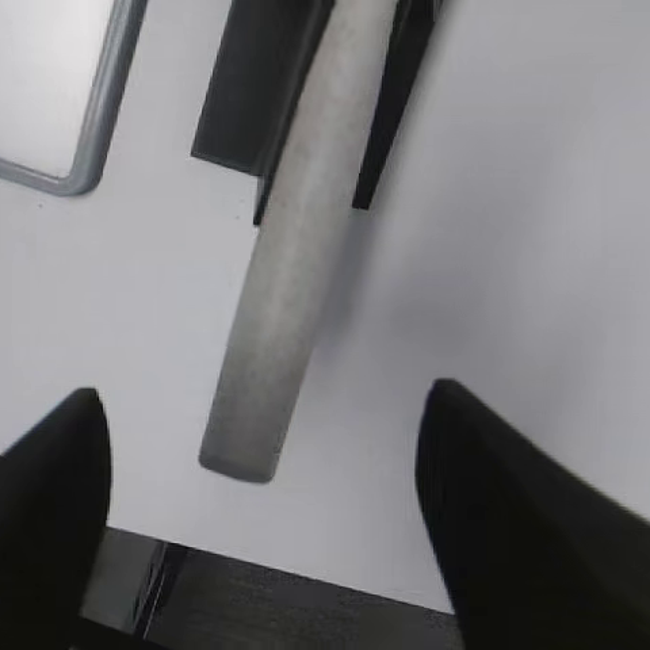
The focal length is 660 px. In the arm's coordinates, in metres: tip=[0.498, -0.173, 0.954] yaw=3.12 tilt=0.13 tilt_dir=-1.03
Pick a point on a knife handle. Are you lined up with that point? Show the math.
Knife handle: at (293, 259)
Going straight down, the gripper lands at: (274, 380)
Error right in the picture: about 0.003 m
Error up in the picture: about 0.027 m
Picture right, in the arm's axes = (cos(yaw), sin(yaw)) = (cos(3.12), sin(3.12)) = (-1.000, 0.022)
Picture up, in the arm's axes = (-sin(yaw), cos(yaw)) = (-0.022, -1.000)
Move = error right * picture right + error up * picture up = 0.003 * (-1.000, 0.022) + 0.027 * (-0.022, -1.000) = (-0.004, -0.027) m
Target = tip + move = (0.498, -0.173) + (-0.004, -0.027) = (0.494, -0.200) m
Length of the move = sqrt((-0.004)^2 + (-0.027)^2) = 0.027 m
Lined up (within 0.02 m)? 0.027 >= 0.02, so no
